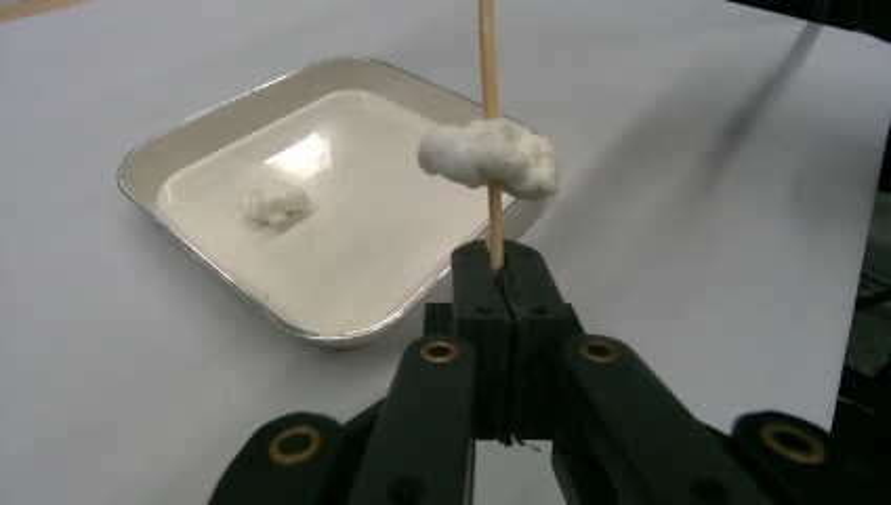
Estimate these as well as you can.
Looking at this image, is the white cotton wad at 274,198 narrow enough for a gripper whose fingers open to 1.1 centimetres? True or false?
false

How far should the white cotton wad at 274,198 move left/right, up/down and forward/back, in the camera's frame, to reach where the tray at 335,270 is? I need it in cm.
right: 2.6; down: 2.9; back: 0.4

